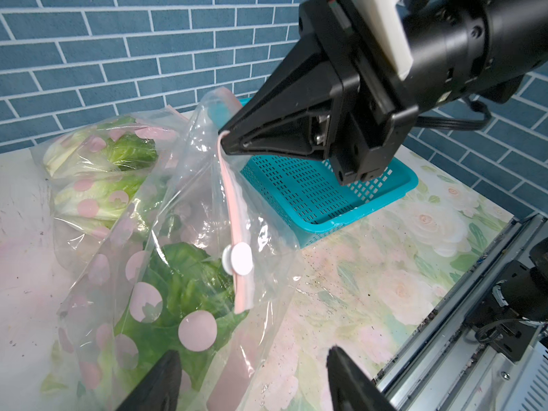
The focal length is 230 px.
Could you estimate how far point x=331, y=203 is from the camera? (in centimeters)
49.1 cm
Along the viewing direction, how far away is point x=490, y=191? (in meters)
0.635 m
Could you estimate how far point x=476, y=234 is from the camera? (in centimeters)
51.8 cm
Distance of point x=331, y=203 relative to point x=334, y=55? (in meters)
0.378 m
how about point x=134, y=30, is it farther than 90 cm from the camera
No
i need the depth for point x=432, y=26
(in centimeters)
13.0 cm
